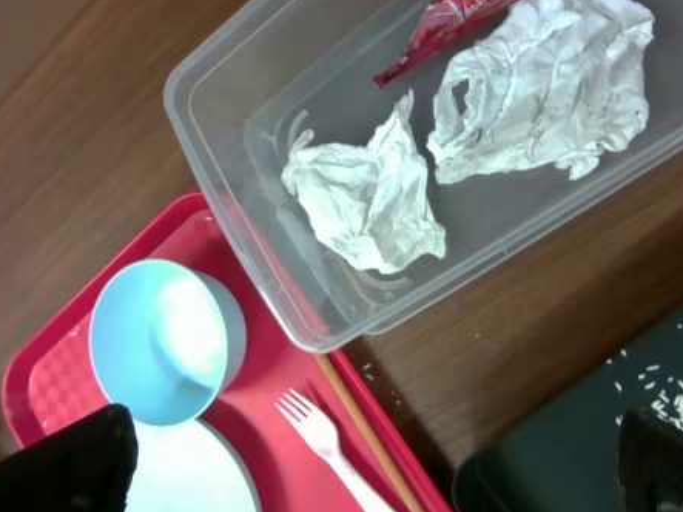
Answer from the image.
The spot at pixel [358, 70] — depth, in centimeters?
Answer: 35.3 cm
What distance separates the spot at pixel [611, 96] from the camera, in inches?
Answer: 10.9 in
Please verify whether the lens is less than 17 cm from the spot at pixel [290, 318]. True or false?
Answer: False
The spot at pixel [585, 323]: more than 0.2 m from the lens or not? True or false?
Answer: True
